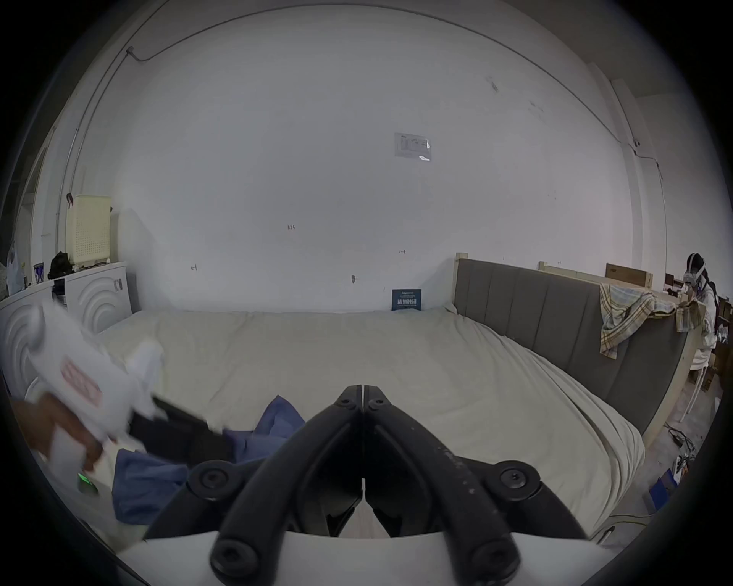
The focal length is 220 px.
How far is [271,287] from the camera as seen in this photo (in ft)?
3.68

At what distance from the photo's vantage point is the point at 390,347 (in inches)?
28.98

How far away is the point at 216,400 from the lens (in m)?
0.40

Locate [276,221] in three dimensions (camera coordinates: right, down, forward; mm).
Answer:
(-483, -387, 1054)

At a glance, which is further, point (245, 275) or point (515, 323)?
point (245, 275)

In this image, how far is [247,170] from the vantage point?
96.5 centimetres

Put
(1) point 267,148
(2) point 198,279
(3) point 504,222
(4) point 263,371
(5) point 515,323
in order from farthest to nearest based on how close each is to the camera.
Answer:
(3) point 504,222 > (2) point 198,279 > (1) point 267,148 > (5) point 515,323 > (4) point 263,371

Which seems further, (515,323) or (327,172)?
(327,172)

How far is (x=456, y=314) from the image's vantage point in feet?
3.67

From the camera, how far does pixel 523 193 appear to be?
47.29 inches

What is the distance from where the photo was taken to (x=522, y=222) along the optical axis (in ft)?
4.09

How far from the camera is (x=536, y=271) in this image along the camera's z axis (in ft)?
1.96

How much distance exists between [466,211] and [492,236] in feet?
0.82

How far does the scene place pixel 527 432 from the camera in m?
0.31

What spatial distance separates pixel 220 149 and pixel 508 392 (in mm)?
1715

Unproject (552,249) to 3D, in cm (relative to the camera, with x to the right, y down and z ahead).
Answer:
(153.3, -36.3, 133.0)

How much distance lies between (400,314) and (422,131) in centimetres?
110.3

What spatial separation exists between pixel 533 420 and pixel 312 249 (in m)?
1.15

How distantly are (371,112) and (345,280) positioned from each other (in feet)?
3.33

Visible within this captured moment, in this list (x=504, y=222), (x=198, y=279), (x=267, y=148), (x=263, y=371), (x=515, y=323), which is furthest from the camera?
(x=504, y=222)

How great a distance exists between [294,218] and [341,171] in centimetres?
36.0

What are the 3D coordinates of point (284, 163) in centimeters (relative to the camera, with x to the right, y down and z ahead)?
(-44.9, -70.8, 99.1)
